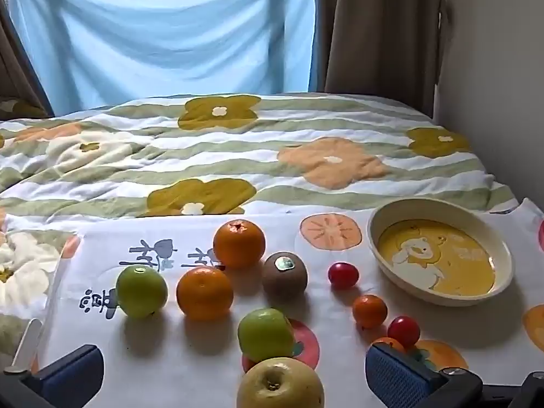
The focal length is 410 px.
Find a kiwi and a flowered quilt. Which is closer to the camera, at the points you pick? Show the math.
Kiwi: at (285, 274), depth ≈ 42.5 cm
Flowered quilt: at (186, 150), depth ≈ 114.9 cm
Comparison: 42.5 < 114.9
Closer: kiwi
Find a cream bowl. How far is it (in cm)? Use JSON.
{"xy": [440, 259], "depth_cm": 47.4}
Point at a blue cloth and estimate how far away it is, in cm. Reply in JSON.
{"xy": [164, 24], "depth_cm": 149.6}
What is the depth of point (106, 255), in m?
0.512
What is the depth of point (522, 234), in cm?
51.0
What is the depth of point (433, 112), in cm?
151.6
